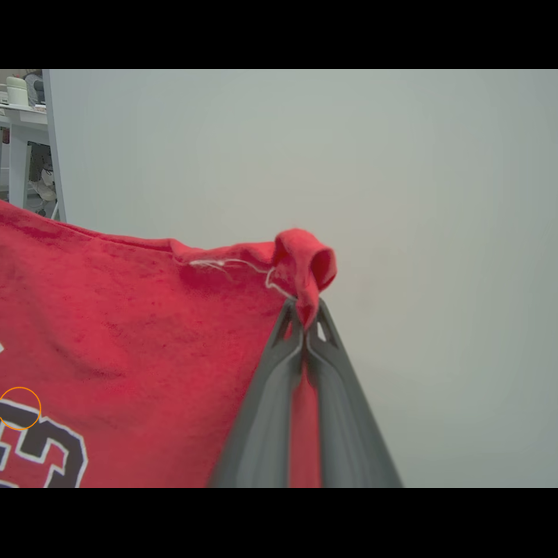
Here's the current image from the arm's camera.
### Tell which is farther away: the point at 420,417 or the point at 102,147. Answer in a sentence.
Of the pair the point at 420,417 and the point at 102,147, the one farther out is the point at 102,147.

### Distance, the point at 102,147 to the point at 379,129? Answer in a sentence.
The point at 379,129 lies at a distance from the point at 102,147 of about 19.7 inches.

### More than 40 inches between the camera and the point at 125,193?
no

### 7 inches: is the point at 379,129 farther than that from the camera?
yes

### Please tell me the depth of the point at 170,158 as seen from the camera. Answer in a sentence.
From the lens, the point at 170,158 is about 18.6 inches away.

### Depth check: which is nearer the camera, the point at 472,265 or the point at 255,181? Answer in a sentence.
Between the point at 255,181 and the point at 472,265, the nearer to the camera turns out to be the point at 472,265.

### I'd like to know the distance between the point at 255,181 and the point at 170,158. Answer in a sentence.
The actual distance between the point at 255,181 and the point at 170,158 is close to 6.4 inches.

